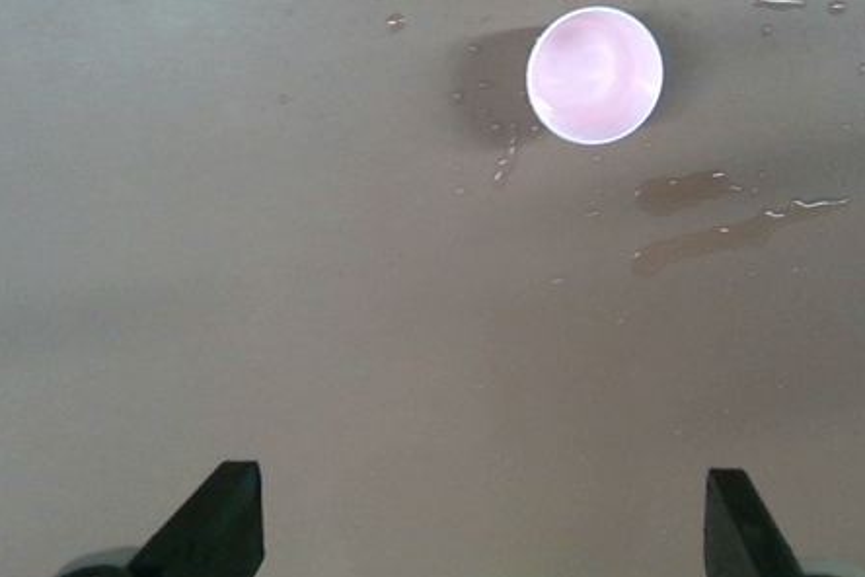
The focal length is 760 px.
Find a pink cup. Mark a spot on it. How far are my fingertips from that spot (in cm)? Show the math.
Where the fingertips would meet: pixel (484, 510), depth ≈ 16.4 cm
Pink cup: pixel (597, 69), depth ≈ 48.8 cm
Forward = object depth - fingertip depth = 48.8 - 16.4 = 32.4 cm
Right of the fingertips ≈ 5.2 cm
Down from the fingertips ≈ -16.3 cm
Distance = √(forward² + right² + down²) = √(32.4² + 5.2² + (-16.3)²) = 36.6 cm
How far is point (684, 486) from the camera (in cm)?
60.6
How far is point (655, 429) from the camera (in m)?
0.59
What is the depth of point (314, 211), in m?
0.51
